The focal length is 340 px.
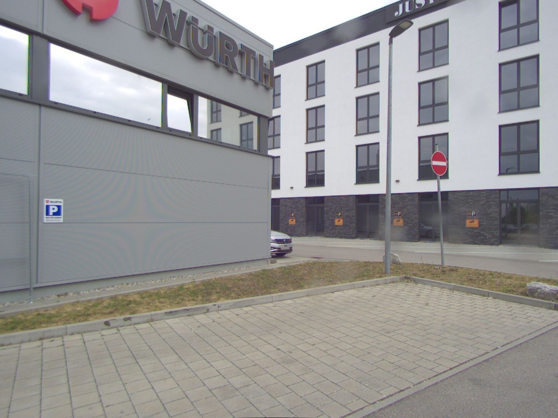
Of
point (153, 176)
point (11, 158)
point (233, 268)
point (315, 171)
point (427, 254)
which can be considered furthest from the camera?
point (315, 171)

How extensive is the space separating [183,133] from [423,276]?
21.0 ft

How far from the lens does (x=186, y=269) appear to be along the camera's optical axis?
8374mm

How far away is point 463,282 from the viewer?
7079 millimetres

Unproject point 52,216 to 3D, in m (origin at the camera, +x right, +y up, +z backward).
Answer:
(-4.00, -0.13, -6.02)

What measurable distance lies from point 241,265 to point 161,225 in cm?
283

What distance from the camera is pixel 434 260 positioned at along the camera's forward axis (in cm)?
1106

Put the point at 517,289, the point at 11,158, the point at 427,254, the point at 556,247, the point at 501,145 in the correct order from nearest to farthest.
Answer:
the point at 11,158
the point at 517,289
the point at 427,254
the point at 556,247
the point at 501,145

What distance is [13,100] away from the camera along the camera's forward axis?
5606mm

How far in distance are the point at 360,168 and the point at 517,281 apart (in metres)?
17.1

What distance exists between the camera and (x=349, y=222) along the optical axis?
23.4 meters

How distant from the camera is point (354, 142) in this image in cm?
2346

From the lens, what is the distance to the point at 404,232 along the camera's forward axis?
21091 millimetres

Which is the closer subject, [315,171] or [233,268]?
[233,268]

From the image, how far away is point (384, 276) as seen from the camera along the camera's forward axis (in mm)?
7522

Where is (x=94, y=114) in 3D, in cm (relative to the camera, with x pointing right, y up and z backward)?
(-353, 174, -655)

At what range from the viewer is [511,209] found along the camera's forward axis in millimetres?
18002

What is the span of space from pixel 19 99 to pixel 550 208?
2083cm

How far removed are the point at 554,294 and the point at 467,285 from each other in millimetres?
1316

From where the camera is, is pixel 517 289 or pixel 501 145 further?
pixel 501 145

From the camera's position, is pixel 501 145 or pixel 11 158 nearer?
pixel 11 158

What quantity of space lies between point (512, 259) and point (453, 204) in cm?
839

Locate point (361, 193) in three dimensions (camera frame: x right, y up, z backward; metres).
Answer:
(5.59, 1.01, -23.41)
